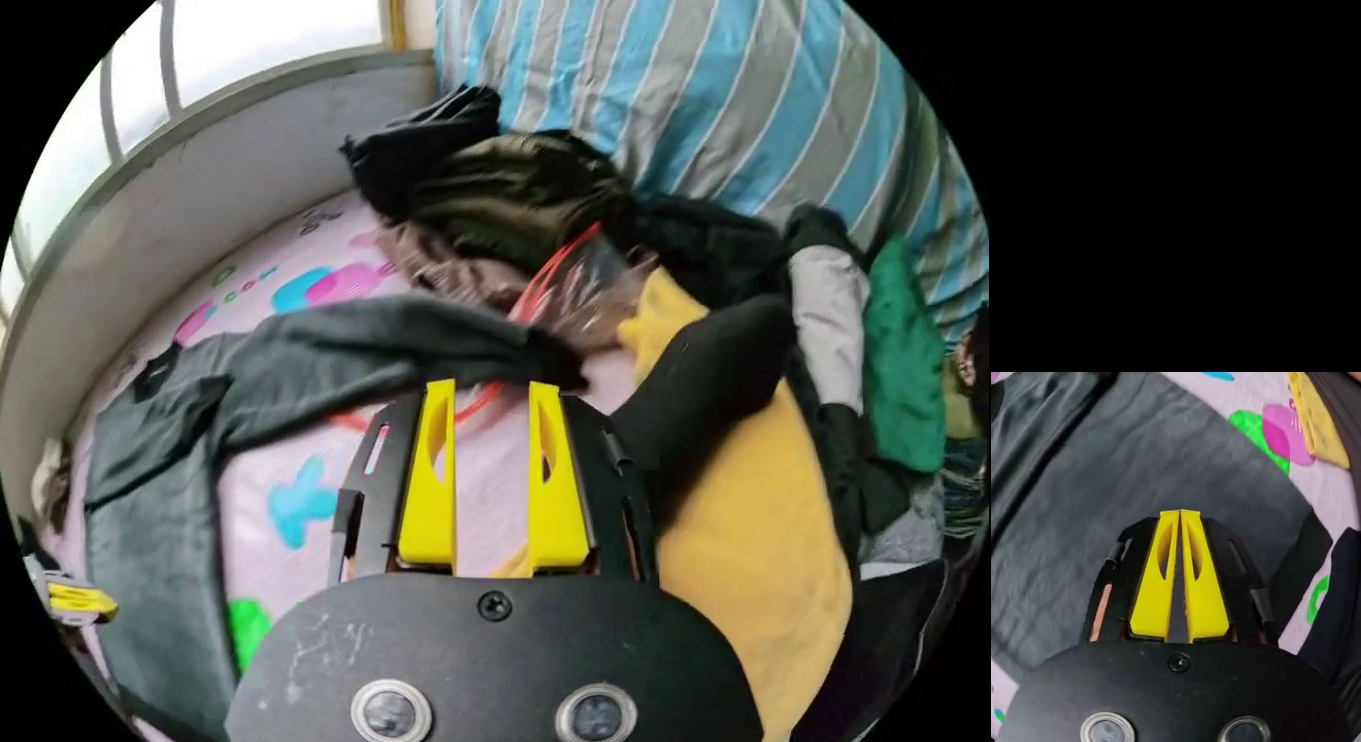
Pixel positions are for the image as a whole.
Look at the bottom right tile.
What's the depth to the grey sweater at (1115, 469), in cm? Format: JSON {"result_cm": 22.4}
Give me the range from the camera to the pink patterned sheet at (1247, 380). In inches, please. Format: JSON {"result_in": 9.8}
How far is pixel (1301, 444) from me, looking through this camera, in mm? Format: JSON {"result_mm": 264}
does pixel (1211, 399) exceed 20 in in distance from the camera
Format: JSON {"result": false}
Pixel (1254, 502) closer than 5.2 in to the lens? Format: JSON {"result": false}
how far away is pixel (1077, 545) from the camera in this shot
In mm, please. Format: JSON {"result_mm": 225}
